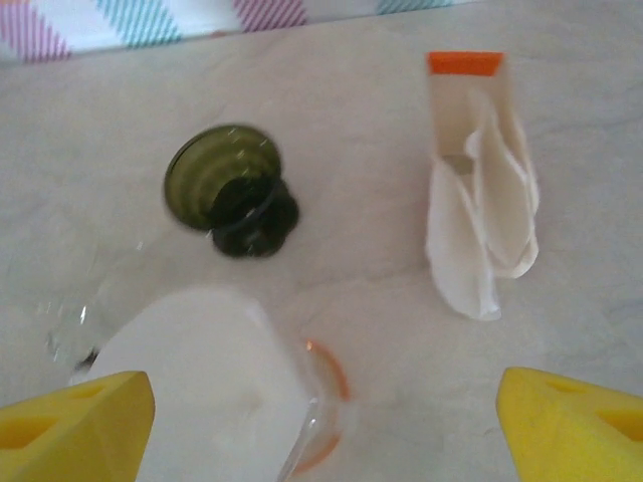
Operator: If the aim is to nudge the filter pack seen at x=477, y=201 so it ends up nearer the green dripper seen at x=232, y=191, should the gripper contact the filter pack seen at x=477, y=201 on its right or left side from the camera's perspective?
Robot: Right.
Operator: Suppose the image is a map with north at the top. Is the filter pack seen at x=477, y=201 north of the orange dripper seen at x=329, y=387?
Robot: Yes.
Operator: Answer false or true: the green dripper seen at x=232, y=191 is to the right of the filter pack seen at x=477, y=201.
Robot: False.
